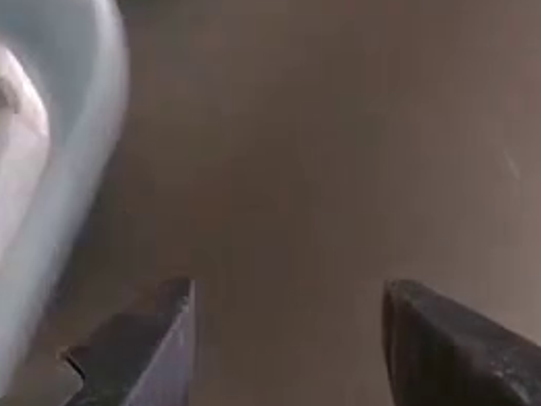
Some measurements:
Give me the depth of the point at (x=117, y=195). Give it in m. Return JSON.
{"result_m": 0.23}
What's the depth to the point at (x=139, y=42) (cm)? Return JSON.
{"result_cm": 23}
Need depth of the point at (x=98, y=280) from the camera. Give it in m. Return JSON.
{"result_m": 0.23}
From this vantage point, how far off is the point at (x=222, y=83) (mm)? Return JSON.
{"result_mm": 241}
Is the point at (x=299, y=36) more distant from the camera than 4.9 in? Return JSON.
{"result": true}
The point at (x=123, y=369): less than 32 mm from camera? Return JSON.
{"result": false}
